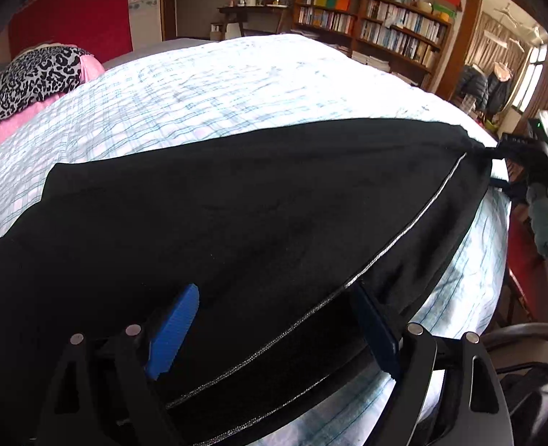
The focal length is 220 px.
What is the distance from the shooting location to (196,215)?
5.94 inches

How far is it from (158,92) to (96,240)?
1.084 ft

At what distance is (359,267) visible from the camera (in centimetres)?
13.0

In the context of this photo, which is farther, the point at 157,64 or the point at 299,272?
the point at 157,64

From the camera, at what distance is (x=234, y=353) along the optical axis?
98 mm

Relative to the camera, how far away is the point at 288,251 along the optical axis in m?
0.133

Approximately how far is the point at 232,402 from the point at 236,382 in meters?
0.012

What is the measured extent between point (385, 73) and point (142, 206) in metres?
0.714

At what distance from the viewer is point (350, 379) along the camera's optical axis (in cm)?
9.3

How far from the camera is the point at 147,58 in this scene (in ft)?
1.316

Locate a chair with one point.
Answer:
[522,331]

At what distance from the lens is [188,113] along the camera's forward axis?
0.875 feet

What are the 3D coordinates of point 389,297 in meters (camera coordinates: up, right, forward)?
(-0.045, 0.070, 0.117)

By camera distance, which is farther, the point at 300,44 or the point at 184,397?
the point at 300,44

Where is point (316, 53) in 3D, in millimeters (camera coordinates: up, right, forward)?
(513, 128, 525)

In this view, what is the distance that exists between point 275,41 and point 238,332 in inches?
30.74

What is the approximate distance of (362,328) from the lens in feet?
0.301

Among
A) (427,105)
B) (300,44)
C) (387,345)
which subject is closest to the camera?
(387,345)
